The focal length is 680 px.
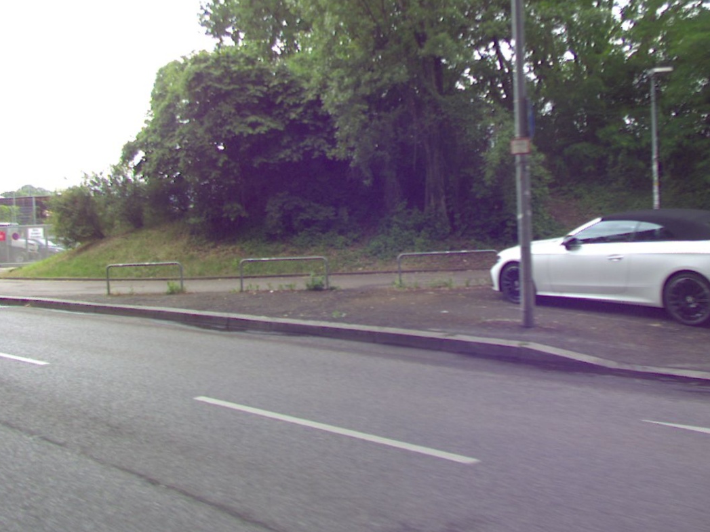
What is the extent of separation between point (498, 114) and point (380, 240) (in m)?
4.60

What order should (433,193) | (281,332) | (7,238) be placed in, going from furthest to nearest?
(7,238) > (433,193) > (281,332)

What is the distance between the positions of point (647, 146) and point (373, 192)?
319 inches

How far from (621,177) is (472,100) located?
6.00 m

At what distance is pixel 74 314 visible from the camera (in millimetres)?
14518

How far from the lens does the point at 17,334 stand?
11399 millimetres

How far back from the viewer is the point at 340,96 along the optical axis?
16095 mm

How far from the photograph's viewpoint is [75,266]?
71.0ft

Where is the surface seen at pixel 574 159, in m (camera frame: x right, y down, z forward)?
(6.79, -3.23, 20.88)

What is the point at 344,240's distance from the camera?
62.5ft

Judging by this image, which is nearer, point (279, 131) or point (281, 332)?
point (281, 332)

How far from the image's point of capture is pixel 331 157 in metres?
18.8

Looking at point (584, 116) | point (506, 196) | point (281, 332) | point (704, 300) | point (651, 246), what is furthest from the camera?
point (584, 116)

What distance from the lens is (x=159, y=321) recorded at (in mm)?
12662

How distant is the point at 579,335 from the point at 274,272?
10.8 m

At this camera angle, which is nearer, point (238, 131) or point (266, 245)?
point (238, 131)

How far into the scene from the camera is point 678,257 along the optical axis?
8.71 metres

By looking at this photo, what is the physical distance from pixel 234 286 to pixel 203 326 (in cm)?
464

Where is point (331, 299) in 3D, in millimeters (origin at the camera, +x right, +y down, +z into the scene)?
(-452, 619, 12976)

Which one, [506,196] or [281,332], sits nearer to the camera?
[281,332]

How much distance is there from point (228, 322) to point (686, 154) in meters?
15.7

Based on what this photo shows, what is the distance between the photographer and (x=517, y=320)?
9.32 m

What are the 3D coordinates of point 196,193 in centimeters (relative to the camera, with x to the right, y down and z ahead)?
(-505, -225, 2140)
